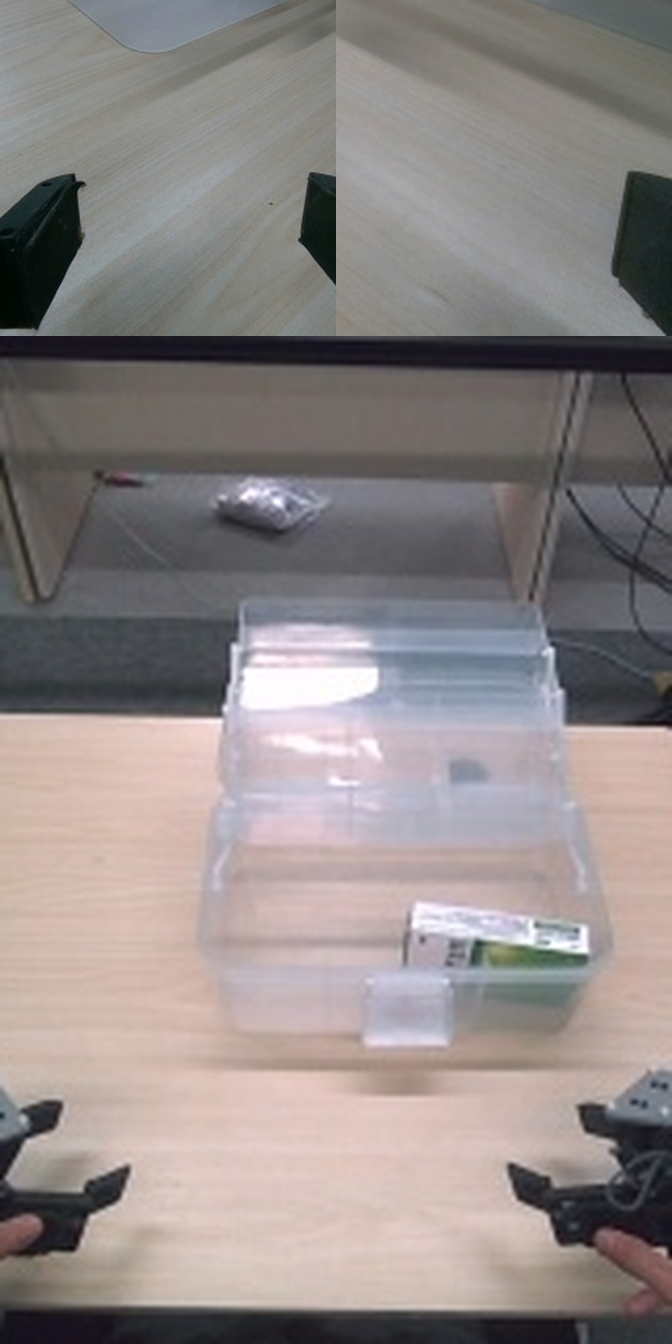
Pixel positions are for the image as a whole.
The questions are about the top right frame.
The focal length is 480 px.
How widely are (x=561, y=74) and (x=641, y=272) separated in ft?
0.349

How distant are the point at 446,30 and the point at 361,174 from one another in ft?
0.245

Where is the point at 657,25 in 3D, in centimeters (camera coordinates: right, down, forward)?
(5.6, -5.4, 20.2)

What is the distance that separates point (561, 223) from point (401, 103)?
7.4 centimetres

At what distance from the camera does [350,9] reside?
207mm

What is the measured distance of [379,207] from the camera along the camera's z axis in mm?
161

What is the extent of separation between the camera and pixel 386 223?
158 mm

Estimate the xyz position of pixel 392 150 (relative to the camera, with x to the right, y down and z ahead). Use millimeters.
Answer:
(-41, -6, 172)

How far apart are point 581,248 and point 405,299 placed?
2.21 inches

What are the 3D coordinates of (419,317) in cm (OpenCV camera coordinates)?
(-2.6, 4.5, 14.4)

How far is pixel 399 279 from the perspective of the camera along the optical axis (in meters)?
0.149

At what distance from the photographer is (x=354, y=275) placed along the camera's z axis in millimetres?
149

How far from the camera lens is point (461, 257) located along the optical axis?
15.4 centimetres

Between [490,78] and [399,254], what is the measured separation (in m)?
0.077

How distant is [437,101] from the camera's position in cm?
18.4

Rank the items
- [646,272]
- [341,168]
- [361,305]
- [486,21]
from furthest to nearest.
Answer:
[486,21]
[341,168]
[361,305]
[646,272]

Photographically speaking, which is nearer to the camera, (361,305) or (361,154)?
(361,305)

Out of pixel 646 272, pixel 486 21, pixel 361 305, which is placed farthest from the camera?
pixel 486 21

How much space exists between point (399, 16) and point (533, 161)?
90 mm

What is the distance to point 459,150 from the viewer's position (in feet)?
0.569

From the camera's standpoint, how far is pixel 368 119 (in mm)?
179

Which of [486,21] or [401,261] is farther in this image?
[486,21]
